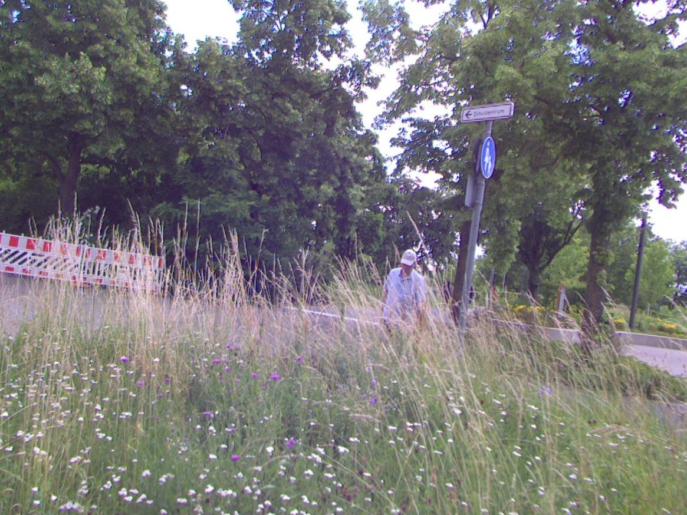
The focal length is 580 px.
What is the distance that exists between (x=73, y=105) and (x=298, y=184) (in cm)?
712

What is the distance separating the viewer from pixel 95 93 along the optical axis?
14.2 metres

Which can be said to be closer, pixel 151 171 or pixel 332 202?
pixel 151 171

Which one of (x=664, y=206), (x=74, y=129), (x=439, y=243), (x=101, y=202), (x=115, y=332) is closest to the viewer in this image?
(x=115, y=332)

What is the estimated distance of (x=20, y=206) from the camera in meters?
17.2

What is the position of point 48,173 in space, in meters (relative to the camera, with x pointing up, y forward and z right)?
(3.09, 21.47, -11.29)

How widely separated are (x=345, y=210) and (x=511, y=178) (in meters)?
10.1

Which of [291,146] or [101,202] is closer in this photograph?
[291,146]

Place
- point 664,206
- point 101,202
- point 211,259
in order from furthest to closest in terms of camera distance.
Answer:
point 101,202 > point 211,259 > point 664,206

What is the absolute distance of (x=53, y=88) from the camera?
44.0 feet

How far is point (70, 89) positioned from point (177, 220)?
6.39m

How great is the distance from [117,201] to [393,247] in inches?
1163

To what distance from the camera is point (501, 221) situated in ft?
55.8

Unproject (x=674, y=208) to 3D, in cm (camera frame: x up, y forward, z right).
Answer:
(99, 1282, 695)

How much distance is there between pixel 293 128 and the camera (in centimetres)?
1737

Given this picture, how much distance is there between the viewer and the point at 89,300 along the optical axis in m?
4.14

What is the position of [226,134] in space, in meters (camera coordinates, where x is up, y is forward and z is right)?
(3.39, 16.39, -3.35)

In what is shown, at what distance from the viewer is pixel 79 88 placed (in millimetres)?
13442

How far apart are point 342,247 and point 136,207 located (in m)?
27.4

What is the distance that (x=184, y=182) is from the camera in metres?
16.5

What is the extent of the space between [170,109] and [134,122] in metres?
1.26

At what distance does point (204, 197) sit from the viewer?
16775mm

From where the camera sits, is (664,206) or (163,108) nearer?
(664,206)
